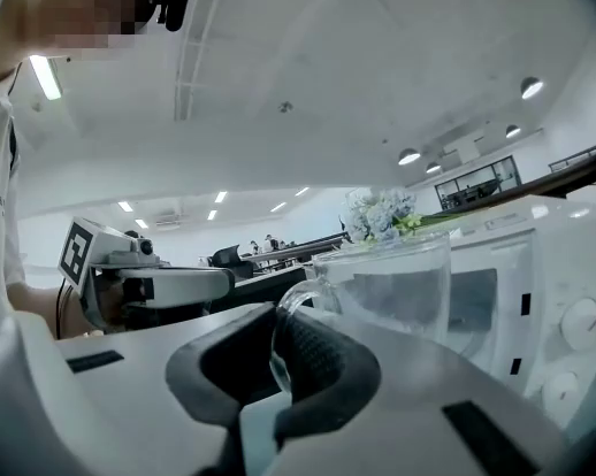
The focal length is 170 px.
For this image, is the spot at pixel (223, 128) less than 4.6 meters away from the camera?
yes

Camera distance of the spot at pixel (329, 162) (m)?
Around 3.50 meters.

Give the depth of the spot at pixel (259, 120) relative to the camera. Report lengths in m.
Estimated at 2.60 meters.

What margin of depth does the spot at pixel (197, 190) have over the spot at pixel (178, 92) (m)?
The spot at pixel (197, 190) is farther by 0.82 meters.

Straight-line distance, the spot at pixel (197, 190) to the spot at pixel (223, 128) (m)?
Roughly 1.13 meters.

